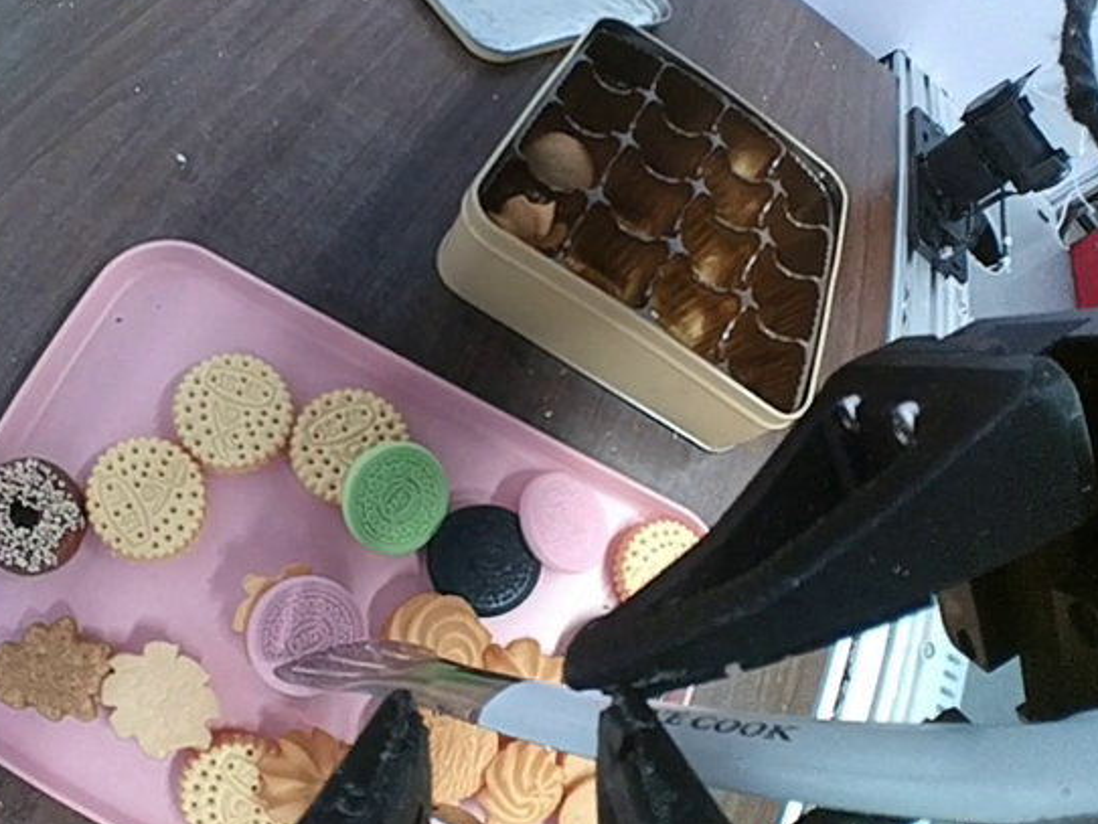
**If the black cookie at pixel (483, 561) got shoved away from the tan ridged cookie at pixel (146, 490), would it move to the right from the camera's view?**
yes

**Taking x as the pixel column, increasing rightward, which object would argmax over x return: the black cookie at pixel (483, 561) or the tan ridged cookie at pixel (146, 490)?**
the black cookie

**Measuring sideways from the pink tray at pixel (169, 306), which edge of the frame, left or right, could a ruler reach only in the longest distance?**
right

